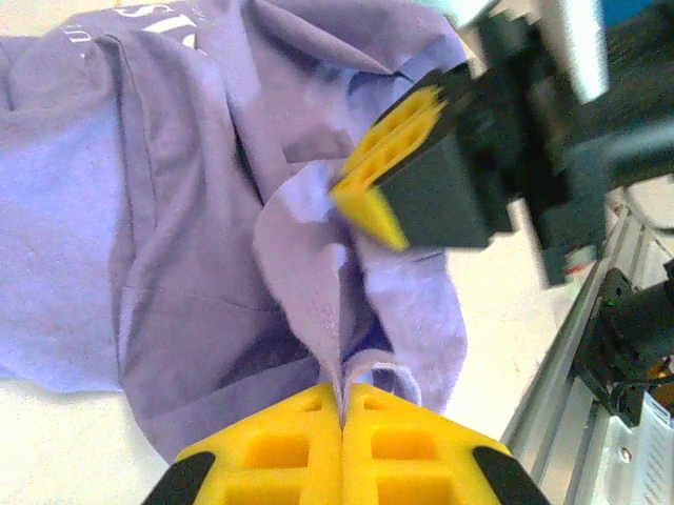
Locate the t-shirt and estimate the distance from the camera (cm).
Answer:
(212, 263), 18.7 cm

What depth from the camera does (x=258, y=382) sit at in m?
0.171

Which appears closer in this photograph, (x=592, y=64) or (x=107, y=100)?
(x=592, y=64)

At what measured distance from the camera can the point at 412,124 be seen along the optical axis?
6.39 inches

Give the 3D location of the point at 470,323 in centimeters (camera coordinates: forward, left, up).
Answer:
(31.0, -9.9, -5.4)

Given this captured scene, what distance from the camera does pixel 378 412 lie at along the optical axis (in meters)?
0.076

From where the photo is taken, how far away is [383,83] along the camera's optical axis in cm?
28.0

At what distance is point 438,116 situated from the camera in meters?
0.150

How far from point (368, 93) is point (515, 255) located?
0.704 ft

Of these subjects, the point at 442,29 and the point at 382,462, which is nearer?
the point at 382,462

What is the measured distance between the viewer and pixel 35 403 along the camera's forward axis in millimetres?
158

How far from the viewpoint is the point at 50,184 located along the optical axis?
0.553 feet

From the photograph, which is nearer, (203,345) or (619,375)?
(203,345)

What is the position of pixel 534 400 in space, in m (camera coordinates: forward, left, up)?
(0.304, -0.145, -0.110)

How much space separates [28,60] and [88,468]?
0.193 m

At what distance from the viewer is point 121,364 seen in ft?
0.557

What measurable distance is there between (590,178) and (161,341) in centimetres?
16.9

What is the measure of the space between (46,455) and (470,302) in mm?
274
